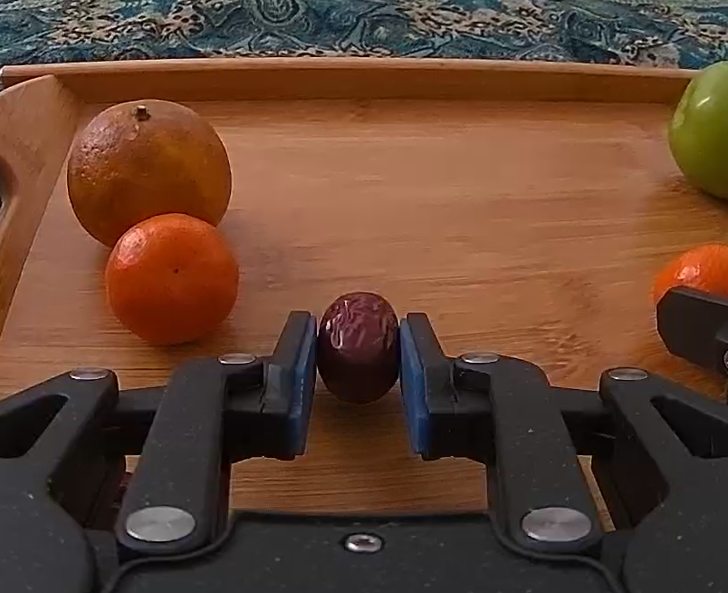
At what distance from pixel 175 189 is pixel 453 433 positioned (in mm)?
118

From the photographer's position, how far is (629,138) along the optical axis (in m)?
0.291

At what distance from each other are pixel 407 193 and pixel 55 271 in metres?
0.128

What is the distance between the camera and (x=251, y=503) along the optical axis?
15.4 cm

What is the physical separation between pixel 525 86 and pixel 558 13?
0.558ft

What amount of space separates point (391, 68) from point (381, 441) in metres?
0.189

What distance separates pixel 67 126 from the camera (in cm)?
26.2

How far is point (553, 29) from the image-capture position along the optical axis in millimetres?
415

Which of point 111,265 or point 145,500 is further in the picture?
point 111,265

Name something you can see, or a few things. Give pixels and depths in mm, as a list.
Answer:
- dark red date [359,346]: 150 mm
- small tangerine [172,278]: 169 mm
- wooden tray [457,219]: 238 mm

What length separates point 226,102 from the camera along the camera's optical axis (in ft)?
0.950

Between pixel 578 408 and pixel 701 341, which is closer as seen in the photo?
pixel 578 408

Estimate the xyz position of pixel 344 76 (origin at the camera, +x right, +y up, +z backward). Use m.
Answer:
(-0.009, 0.099, -0.293)

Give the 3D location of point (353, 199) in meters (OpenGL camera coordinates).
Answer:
(-0.004, 0.035, -0.243)

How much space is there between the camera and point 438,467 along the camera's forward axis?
0.165m

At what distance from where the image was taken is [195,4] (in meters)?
0.383

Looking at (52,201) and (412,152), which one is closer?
(52,201)

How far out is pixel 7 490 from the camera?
2.59 inches
